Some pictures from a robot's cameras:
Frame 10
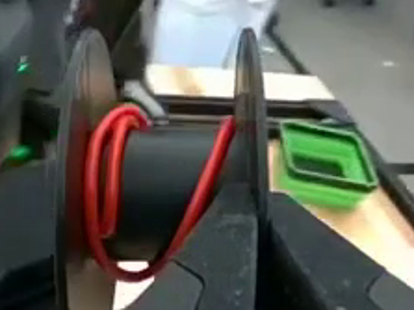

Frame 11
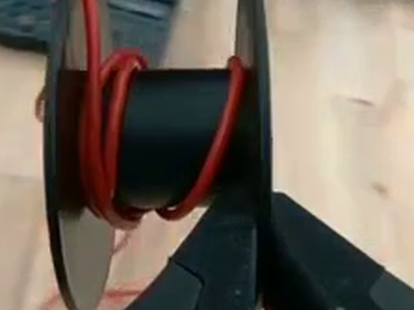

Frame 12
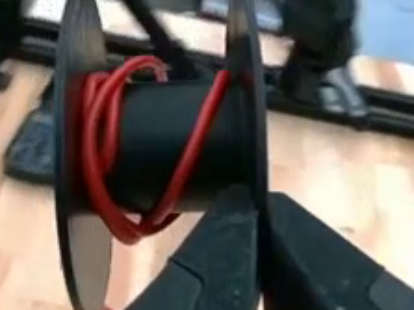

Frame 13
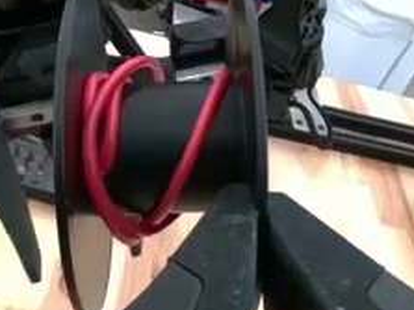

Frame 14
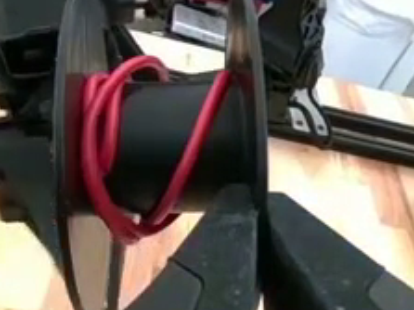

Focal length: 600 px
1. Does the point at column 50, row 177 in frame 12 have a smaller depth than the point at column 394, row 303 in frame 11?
nope
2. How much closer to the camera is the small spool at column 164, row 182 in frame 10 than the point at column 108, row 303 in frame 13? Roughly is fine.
40 cm
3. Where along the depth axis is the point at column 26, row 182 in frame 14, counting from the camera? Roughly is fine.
26 cm
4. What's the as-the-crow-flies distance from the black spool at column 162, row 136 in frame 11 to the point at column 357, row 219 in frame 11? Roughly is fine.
38 cm
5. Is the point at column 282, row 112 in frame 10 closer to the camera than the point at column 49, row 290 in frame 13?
nope
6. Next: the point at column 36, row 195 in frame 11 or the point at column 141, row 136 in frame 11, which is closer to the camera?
the point at column 141, row 136 in frame 11
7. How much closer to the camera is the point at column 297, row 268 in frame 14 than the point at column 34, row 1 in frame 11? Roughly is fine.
43 cm
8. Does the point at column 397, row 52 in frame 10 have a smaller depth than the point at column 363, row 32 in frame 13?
nope
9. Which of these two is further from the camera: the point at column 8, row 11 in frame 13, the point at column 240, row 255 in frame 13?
the point at column 8, row 11 in frame 13
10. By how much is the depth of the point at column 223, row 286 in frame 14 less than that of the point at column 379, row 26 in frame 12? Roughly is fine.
179 cm
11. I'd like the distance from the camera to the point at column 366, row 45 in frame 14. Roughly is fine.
187 cm
